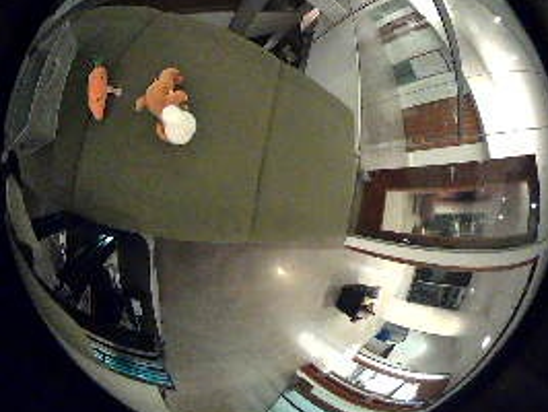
How far away from the viewer does the spot at pixel (196, 233) sit?

Maybe 42.3 cm.

In terms of depth, which comes first from the camera: the olive-green worktop at (242, 167) or the spot at pixel (223, 301)?

That's the olive-green worktop at (242, 167).

Give an estimate of the distance between the spot at pixel (275, 108) and the olive-green worktop at (242, 167).

Straight line: 26.1 cm.

closer one? the spot at pixel (184, 130) / the spot at pixel (353, 242)

The spot at pixel (184, 130) is the nearer one.

From where this photo was taken, how far away is the spot at pixel (417, 209)?

258.7 cm or so.

